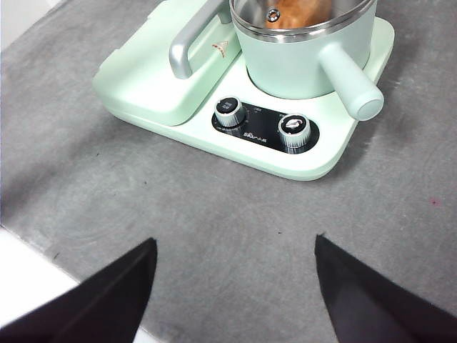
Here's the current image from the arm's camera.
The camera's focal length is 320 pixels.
* **tool tip to the potato at [297, 11]:** 0.30 metres.
* **the steamer at [307, 64] lateral side relative to the gripper:** Right.
* **Image up/down needed from the tool axis for the steamer at [307, 64]:** Up.
